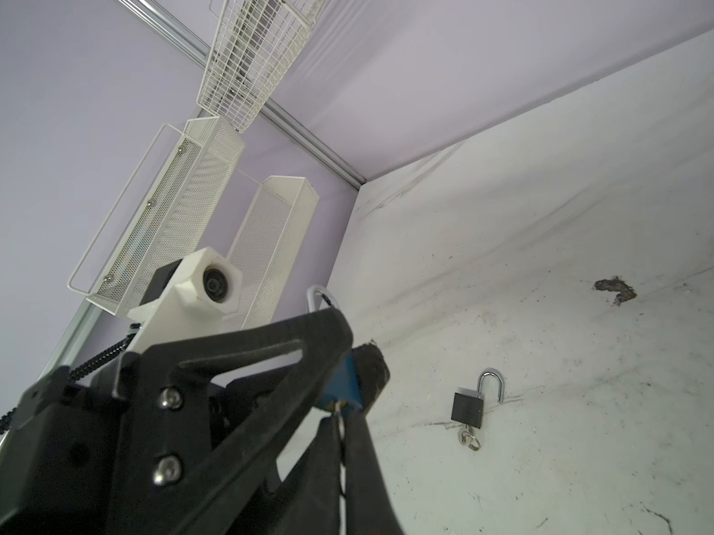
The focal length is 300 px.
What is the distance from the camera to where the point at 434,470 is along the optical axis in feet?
1.164

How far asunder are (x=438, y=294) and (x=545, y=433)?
0.656 feet

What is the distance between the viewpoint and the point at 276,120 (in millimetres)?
688

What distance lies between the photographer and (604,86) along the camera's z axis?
39.0 cm

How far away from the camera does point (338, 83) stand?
57.7 cm

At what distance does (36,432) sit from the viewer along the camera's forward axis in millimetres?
78

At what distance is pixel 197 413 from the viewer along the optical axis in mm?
101

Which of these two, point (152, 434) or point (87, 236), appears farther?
point (87, 236)

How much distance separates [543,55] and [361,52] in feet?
0.892

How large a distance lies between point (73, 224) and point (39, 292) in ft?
0.364

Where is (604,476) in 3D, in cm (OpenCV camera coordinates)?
(19.5, 15.5, 25.5)

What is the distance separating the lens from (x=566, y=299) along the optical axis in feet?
1.069

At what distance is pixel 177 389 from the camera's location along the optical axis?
101mm

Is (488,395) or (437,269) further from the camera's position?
(437,269)

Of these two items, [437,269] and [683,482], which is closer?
[683,482]

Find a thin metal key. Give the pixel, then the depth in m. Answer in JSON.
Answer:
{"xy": [339, 407], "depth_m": 0.100}

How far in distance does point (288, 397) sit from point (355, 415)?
0.021m

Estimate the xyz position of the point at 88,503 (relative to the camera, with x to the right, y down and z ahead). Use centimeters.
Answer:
(-7.2, 5.9, 7.8)
